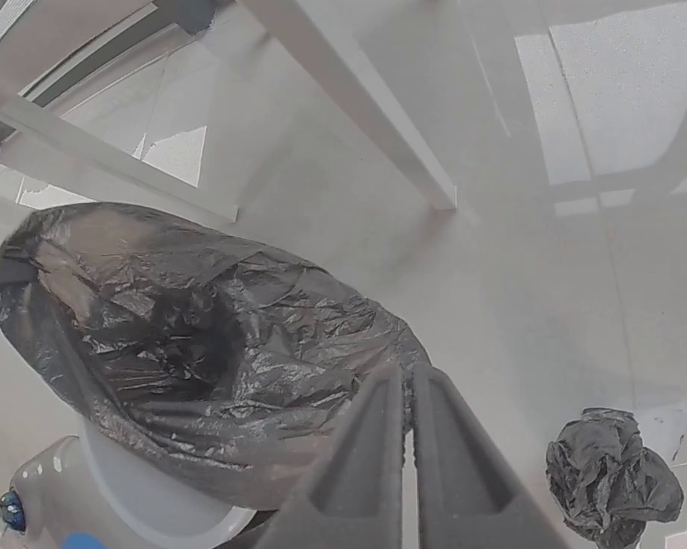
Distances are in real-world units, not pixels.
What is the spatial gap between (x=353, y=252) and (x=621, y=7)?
0.46 meters

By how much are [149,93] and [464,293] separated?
2.638 ft

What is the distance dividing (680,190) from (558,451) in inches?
10.73

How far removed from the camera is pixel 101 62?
0.92 meters

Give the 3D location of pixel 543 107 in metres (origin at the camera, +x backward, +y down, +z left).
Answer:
(-0.369, -0.182, -0.227)

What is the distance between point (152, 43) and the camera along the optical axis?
83.4 cm

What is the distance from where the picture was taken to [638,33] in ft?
1.02

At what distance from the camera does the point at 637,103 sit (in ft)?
1.02

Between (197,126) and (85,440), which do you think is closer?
(85,440)

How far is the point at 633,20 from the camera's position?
12.30 inches

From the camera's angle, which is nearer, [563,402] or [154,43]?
[563,402]

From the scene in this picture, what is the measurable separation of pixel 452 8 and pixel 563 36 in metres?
0.17

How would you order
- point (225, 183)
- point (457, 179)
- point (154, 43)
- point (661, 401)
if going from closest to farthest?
point (661, 401) → point (457, 179) → point (225, 183) → point (154, 43)

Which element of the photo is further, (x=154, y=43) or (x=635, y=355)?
(x=154, y=43)

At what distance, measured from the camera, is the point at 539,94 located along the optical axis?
37.2cm

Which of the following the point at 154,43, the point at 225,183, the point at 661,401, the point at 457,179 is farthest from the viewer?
the point at 154,43

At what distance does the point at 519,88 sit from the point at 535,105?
3.1cm

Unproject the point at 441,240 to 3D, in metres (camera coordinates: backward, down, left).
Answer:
(-0.406, -0.034, -0.105)

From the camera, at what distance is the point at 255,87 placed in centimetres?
59.7

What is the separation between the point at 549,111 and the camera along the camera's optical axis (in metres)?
0.36

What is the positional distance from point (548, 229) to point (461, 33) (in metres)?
0.29

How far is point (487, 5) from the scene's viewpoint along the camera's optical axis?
41.2cm

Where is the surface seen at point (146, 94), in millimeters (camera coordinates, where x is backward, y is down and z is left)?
(-782, -385, 470)
